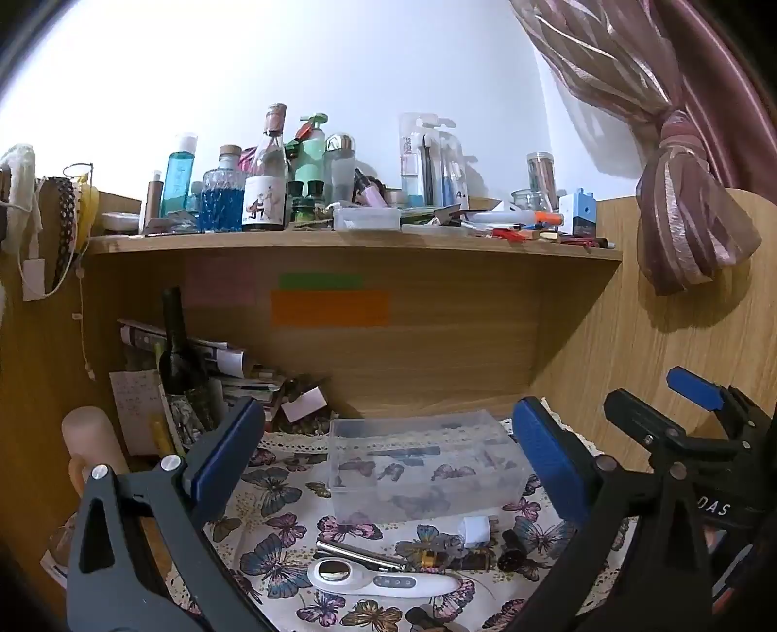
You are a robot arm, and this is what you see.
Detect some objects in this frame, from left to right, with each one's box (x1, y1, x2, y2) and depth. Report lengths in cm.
- dark wine bottle: [159, 287, 215, 430]; 31.1 cm
- blue glass bottle: [160, 133, 198, 217]; 32.3 cm
- white plastic cap: [175, 133, 198, 155]; 31.6 cm
- blue glass bottle: [198, 145, 247, 232]; 28.6 cm
- clear bottle with label: [242, 103, 288, 231]; 29.2 cm
- teal plastic bottle: [294, 113, 328, 196]; 38.7 cm
- clear plastic box: [328, 411, 532, 524]; 41.7 cm
- clear plastic box: [333, 207, 401, 231]; 26.6 cm

